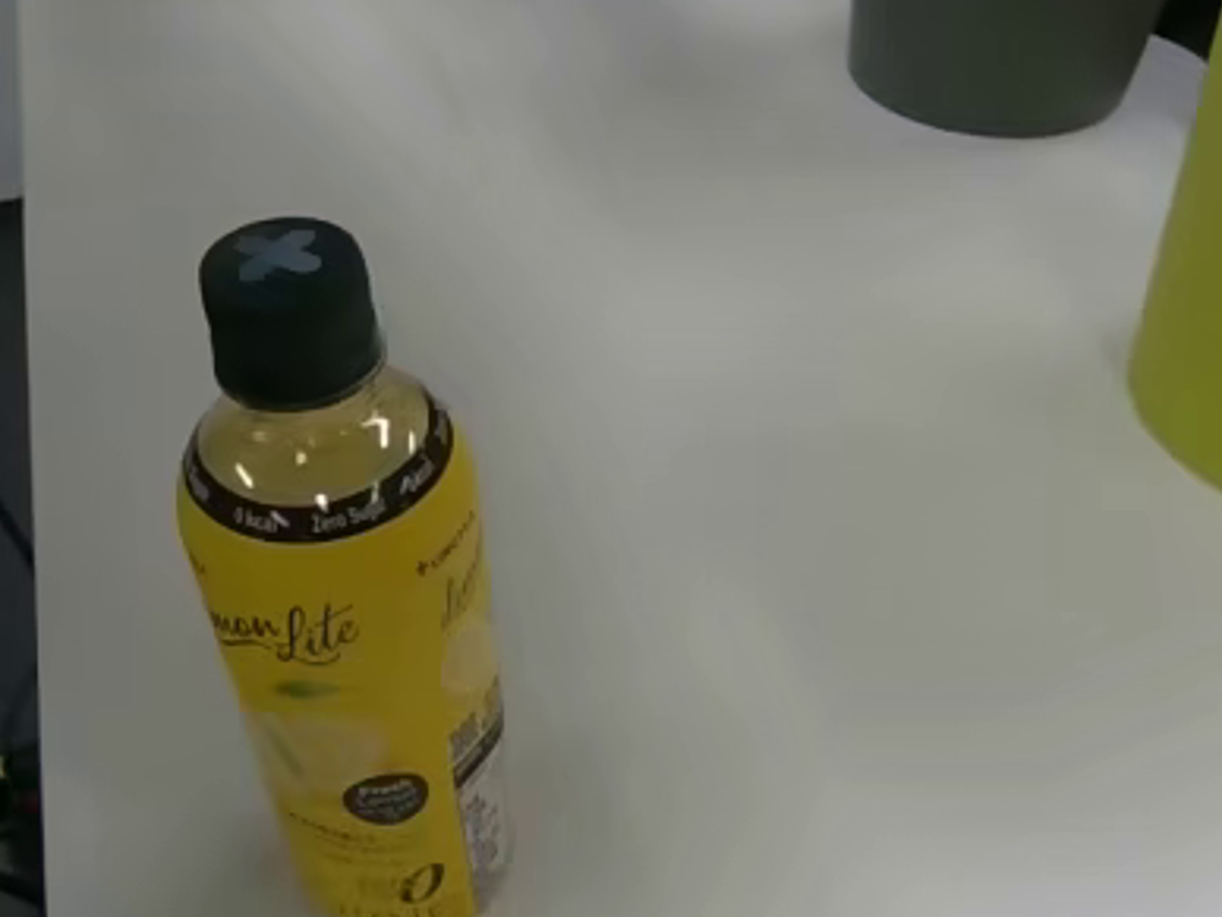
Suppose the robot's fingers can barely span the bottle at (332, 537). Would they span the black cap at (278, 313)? yes
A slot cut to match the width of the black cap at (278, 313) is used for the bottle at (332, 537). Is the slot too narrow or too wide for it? too narrow
